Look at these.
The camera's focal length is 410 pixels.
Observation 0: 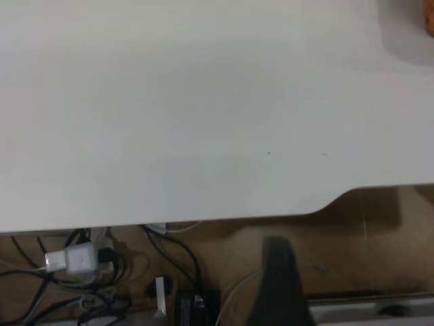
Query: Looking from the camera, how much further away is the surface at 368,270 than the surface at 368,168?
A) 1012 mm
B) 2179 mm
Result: A
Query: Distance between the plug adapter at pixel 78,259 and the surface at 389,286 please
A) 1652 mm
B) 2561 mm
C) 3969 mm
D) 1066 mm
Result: D
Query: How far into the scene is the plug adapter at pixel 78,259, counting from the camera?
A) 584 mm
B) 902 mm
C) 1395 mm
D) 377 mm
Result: C
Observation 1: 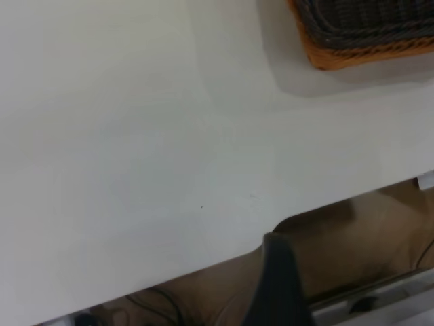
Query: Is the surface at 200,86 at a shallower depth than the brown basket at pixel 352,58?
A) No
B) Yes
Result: A
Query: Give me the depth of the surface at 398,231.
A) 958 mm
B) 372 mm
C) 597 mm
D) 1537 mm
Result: D
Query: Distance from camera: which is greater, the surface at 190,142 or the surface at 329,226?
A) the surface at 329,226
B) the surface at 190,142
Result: A
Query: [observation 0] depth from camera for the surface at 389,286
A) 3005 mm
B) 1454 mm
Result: B
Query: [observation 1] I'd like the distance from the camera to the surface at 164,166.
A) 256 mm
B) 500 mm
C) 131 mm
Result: B
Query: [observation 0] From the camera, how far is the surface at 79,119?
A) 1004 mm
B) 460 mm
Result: B
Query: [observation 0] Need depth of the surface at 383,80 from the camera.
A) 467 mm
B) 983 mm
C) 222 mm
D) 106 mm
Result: A
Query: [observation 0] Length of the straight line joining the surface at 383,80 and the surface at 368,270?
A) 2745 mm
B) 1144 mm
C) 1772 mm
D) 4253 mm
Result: B
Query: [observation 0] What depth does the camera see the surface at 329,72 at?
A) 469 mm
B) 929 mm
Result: A
